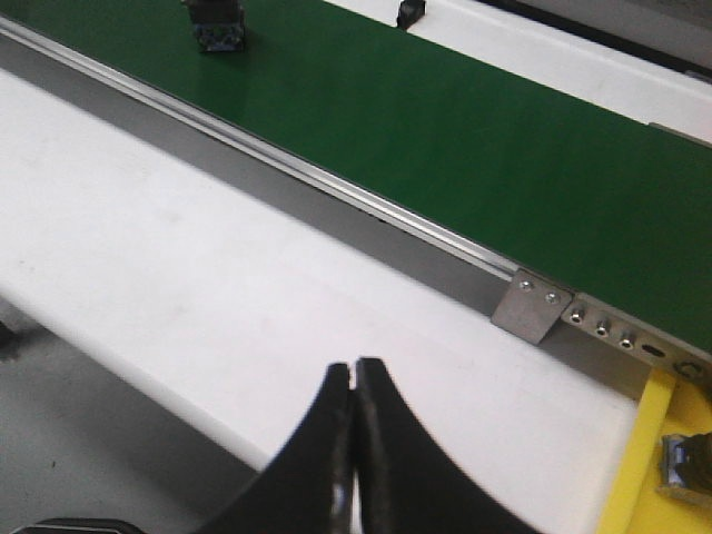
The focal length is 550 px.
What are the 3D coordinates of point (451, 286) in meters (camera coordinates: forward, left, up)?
(0.385, -0.069, -0.023)

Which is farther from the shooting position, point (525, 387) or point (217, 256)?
point (217, 256)

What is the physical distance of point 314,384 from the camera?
0.345 m

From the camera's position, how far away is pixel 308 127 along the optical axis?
367mm

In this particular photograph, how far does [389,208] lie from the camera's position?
340mm

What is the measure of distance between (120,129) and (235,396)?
25.5 cm

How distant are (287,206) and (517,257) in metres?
0.182

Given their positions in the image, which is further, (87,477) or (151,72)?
(87,477)

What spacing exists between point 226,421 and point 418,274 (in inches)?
6.35

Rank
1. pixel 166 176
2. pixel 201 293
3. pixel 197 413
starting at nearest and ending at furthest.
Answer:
pixel 197 413, pixel 201 293, pixel 166 176

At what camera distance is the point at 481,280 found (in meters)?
0.388

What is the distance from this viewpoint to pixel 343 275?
388mm

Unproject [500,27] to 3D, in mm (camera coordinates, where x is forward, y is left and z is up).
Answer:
(540, -144, 222)

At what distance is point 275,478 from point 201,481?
107.9cm

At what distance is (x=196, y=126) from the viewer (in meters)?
0.387

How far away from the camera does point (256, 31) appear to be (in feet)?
1.372

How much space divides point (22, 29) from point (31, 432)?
92.1 centimetres

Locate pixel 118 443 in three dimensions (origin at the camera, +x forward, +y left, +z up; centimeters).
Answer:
(107.1, 45.4, -36.7)

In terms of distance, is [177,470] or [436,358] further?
[177,470]

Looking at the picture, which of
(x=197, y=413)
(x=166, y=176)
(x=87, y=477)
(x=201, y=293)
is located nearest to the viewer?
(x=197, y=413)

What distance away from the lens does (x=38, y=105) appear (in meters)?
0.471

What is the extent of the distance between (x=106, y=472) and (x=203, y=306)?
0.851m

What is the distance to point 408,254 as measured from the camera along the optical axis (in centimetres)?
39.8
